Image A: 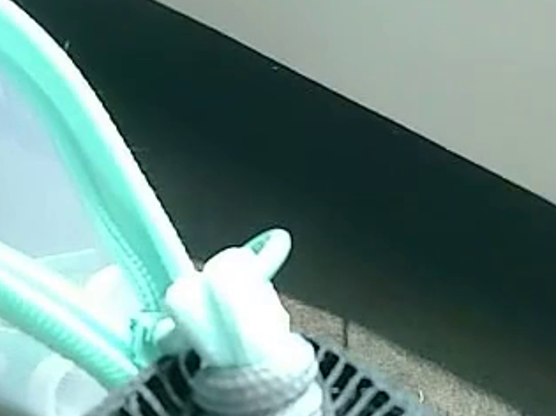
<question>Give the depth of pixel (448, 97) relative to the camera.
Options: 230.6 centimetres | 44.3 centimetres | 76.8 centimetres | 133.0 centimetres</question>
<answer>44.3 centimetres</answer>
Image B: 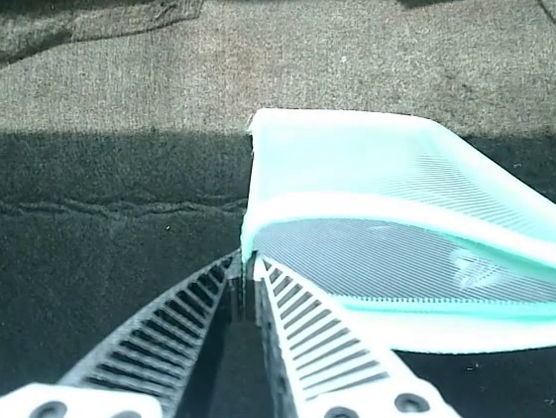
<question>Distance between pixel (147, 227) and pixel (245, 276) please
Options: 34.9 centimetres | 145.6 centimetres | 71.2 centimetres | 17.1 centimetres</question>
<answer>17.1 centimetres</answer>
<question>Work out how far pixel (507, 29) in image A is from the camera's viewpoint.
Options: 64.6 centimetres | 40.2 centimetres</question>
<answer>40.2 centimetres</answer>
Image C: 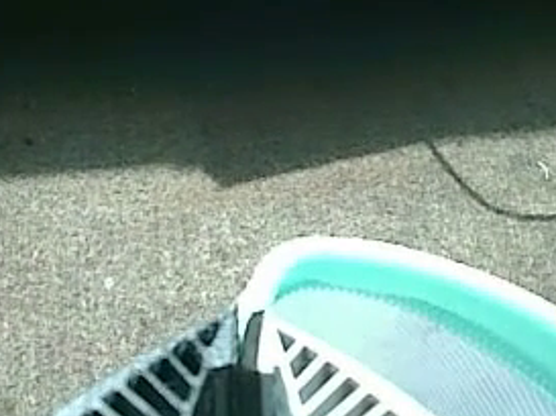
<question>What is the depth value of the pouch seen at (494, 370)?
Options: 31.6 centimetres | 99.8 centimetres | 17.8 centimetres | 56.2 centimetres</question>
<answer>17.8 centimetres</answer>
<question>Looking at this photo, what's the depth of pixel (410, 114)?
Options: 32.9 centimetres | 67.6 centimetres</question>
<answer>32.9 centimetres</answer>
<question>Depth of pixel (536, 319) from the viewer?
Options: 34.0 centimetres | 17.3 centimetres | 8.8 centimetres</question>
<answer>17.3 centimetres</answer>
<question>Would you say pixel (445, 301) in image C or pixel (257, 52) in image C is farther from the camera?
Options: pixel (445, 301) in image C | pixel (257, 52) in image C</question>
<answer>pixel (257, 52) in image C</answer>
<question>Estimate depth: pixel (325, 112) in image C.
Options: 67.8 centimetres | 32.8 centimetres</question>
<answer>32.8 centimetres</answer>
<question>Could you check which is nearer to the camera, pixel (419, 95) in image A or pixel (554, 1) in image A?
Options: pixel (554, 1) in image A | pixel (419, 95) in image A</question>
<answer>pixel (554, 1) in image A</answer>
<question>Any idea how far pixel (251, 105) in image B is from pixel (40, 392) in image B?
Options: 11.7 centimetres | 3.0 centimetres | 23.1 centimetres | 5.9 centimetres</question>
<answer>23.1 centimetres</answer>
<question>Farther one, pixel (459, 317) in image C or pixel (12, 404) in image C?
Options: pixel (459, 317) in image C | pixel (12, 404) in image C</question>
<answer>pixel (12, 404) in image C</answer>
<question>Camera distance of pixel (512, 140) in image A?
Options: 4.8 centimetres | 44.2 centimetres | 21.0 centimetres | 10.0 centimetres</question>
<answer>44.2 centimetres</answer>
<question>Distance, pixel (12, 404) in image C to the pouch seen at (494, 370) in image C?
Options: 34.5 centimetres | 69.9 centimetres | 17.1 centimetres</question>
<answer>17.1 centimetres</answer>
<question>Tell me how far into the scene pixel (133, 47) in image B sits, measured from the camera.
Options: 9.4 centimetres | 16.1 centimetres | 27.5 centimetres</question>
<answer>27.5 centimetres</answer>
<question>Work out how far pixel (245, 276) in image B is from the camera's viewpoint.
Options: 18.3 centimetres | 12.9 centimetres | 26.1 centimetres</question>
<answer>12.9 centimetres</answer>
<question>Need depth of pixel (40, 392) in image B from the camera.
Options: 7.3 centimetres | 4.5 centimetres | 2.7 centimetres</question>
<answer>7.3 centimetres</answer>
